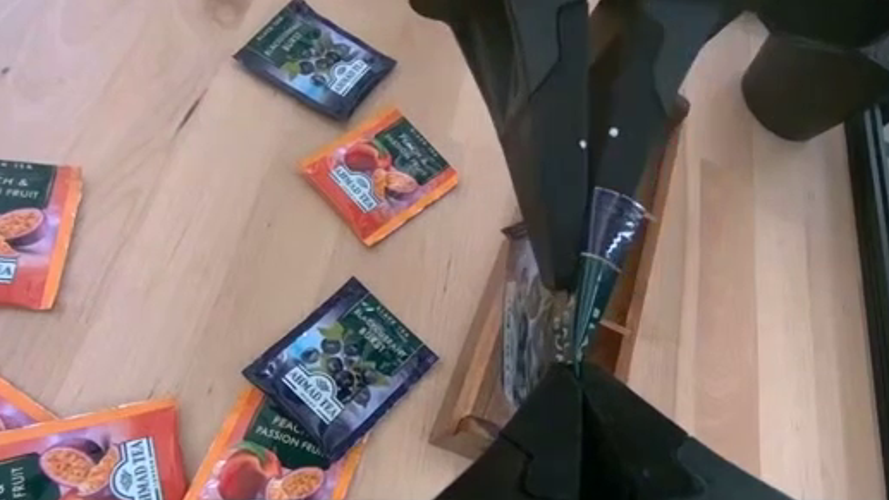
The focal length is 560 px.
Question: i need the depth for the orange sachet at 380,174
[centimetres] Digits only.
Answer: 33.6

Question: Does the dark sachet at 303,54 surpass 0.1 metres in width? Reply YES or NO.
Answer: NO

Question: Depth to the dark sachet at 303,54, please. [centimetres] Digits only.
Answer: 34.8

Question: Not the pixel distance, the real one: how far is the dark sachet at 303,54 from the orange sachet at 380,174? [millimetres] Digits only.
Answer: 94

